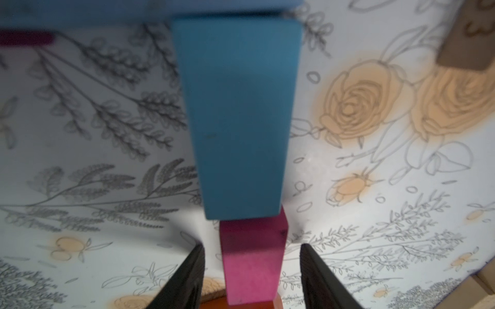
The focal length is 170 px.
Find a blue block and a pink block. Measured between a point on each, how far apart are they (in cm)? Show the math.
Blue block: pixel (238, 55), depth ≈ 3.9 cm
Pink block: pixel (253, 239), depth ≈ 7.0 cm
Gap across the image ≈ 5.3 cm
Depth gap = 7.0 - 3.9 = 3.1 cm
Distance = √(gap across the image² + depth gap²) = √(5.3² + 3.1²) = 6.1 cm
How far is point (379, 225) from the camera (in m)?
0.099
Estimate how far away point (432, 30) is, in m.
0.052
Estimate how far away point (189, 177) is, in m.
0.070
